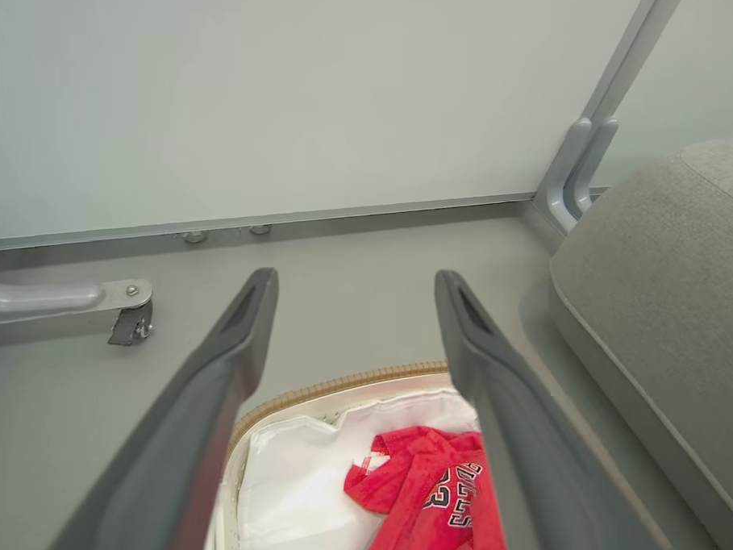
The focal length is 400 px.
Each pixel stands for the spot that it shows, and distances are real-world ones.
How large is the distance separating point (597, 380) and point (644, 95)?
513 mm

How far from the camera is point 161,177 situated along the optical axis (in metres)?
0.514

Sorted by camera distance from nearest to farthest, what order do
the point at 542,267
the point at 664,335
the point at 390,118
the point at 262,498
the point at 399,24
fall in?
the point at 262,498, the point at 664,335, the point at 399,24, the point at 390,118, the point at 542,267

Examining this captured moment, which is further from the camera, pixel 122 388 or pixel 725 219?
pixel 122 388

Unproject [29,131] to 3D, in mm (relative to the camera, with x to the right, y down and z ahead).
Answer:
(-387, -166, 417)

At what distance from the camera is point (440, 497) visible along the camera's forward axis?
0.334 meters

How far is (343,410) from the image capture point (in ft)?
1.295

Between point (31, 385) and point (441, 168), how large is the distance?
66.0cm

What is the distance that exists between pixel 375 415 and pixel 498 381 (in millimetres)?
358

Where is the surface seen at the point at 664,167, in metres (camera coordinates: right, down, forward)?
(0.331, -0.120, 0.438)

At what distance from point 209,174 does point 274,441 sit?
1.208ft

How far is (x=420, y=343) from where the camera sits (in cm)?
59.6

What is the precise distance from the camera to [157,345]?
52.5 cm

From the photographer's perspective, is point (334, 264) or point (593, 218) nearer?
point (593, 218)

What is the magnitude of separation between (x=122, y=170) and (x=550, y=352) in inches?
26.22

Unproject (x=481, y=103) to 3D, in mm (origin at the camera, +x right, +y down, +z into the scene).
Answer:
(176, -261, 596)

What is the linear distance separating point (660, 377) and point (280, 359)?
448 mm

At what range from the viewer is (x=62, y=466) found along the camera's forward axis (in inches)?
16.25

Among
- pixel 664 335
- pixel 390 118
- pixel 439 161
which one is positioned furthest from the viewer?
pixel 439 161

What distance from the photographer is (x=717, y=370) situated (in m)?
0.384

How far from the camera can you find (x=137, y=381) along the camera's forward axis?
48.9cm

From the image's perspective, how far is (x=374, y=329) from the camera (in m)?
0.601

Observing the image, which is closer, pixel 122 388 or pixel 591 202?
pixel 122 388
